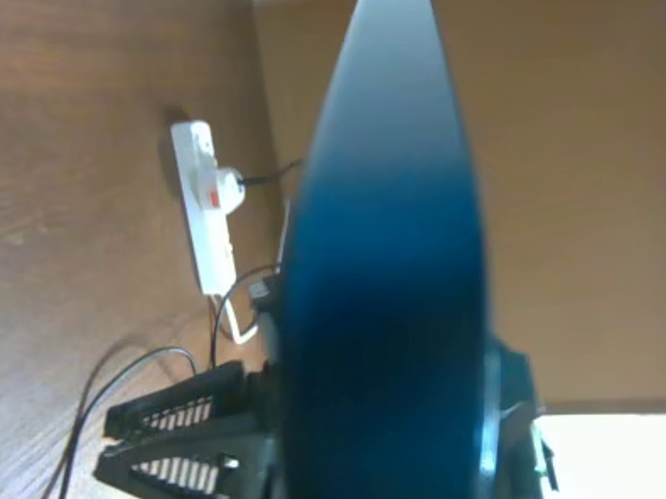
Looking at this photo, is the spot at pixel (x=221, y=442) or the spot at pixel (x=64, y=375) farther from where the picture was taken?
Answer: the spot at pixel (x=64, y=375)
Tell me the distance from the viewpoint to the spot at pixel (x=226, y=37). Use centimetres. A rough figure will do.
Answer: 84 cm
I want to know how far the spot at pixel (x=117, y=456) is from the camera. Use centimetres. A rough figure will do.
Answer: 28 cm
Determine the distance from the spot at pixel (x=64, y=375) to the spot at pixel (x=221, y=442). Use centimetres. A rough figure will do.
Answer: 22 cm
Checking: how far is the spot at pixel (x=488, y=42) from my camera right now, in centimetres? A rough figure will do.
Answer: 88 cm
distance from camera to the spot at pixel (x=167, y=405), in centimetres? A rough figure will do.
Answer: 33 cm
Find the distance between the spot at pixel (x=166, y=359) and the camera. Use centimetres. A rough figure will do.
Answer: 59 cm
